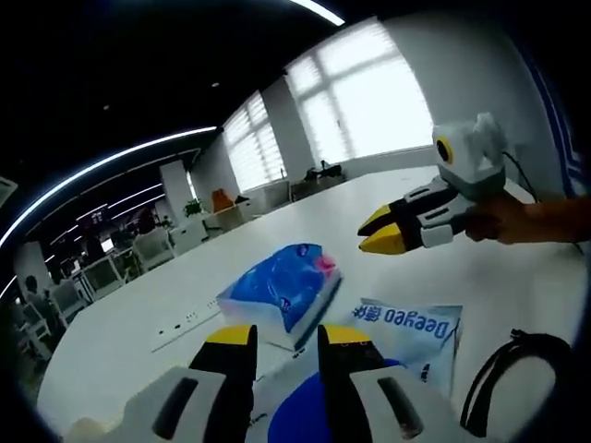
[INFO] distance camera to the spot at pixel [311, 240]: 45.4 centimeters
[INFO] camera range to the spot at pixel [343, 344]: 8.0 centimeters
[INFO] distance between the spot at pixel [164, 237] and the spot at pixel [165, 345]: 242.6 centimeters
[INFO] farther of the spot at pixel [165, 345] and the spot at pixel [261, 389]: The spot at pixel [165, 345]
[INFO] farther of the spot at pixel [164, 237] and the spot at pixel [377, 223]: The spot at pixel [164, 237]
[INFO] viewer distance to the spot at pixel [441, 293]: 16.1 centimeters
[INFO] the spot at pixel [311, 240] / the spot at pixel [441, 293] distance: 32.1 centimeters
